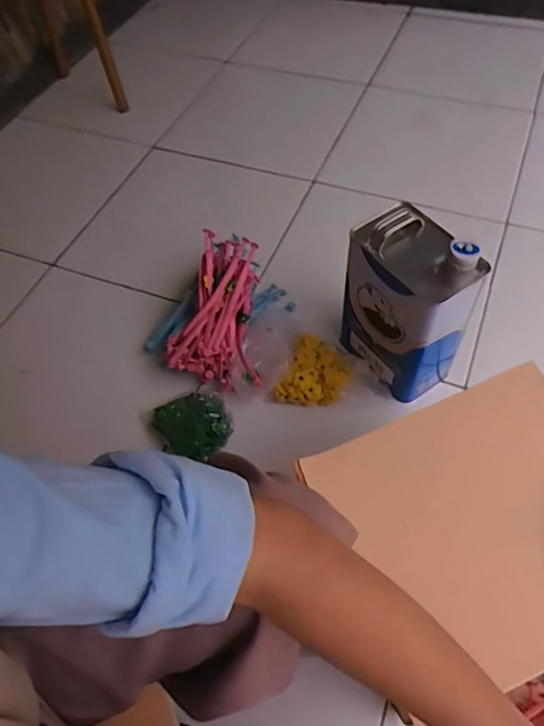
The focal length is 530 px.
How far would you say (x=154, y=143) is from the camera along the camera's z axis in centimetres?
116.1

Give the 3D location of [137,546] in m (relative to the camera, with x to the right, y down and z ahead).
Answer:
(-0.057, 0.078, 0.226)

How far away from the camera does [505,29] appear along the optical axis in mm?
1347

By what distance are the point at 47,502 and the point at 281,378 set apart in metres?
0.60

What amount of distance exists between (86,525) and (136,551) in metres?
0.03

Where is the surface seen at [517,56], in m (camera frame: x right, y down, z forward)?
(0.592, -0.739, 1.283)

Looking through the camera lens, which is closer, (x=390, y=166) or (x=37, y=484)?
(x=37, y=484)

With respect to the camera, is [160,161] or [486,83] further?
[486,83]

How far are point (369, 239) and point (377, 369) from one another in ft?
0.68

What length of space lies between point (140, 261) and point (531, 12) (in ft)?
4.03

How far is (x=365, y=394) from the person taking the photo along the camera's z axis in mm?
808

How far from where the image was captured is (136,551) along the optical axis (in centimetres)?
22.5

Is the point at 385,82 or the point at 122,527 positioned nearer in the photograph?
the point at 122,527

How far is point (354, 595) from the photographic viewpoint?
0.868 feet

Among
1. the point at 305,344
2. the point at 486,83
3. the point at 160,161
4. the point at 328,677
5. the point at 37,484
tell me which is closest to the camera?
the point at 37,484

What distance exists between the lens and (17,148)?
1.18 m

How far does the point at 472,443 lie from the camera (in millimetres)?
511

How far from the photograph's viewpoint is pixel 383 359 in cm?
79.0

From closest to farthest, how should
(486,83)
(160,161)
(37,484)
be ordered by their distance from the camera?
(37,484)
(160,161)
(486,83)

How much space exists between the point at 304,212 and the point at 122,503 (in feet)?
2.99

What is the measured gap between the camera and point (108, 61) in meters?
1.30

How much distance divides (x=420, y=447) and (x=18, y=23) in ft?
4.12

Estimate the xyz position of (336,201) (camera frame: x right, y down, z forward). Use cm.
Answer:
(12.7, -31.6, 104.5)
